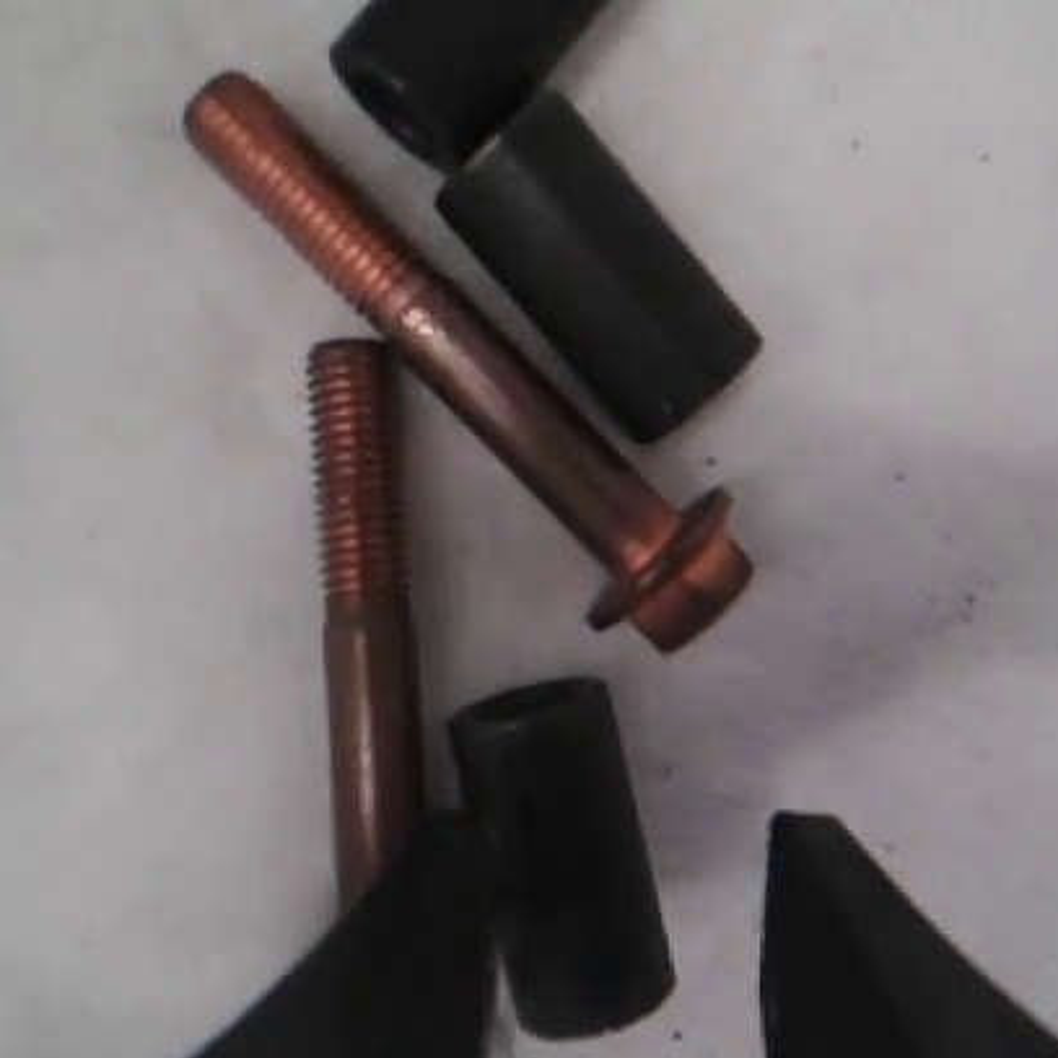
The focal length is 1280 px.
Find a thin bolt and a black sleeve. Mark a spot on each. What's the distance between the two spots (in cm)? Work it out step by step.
Thin bolt: at (356, 597), depth ≈ 12.9 cm
Black sleeve: at (564, 890), depth ≈ 12.3 cm
Offset across the image ≈ 3.5 cm
Depth offset = 12.9 - 12.3 = 0.6 cm
Straight-line distance = √(offset across the image² + depth offset²) = √(3.5² + 0.6²) = 3.6 cm
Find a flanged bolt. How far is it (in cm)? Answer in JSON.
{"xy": [452, 340], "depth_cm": 12.9}
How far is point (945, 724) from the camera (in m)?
0.151
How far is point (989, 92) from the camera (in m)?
0.159
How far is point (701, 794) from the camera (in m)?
0.144
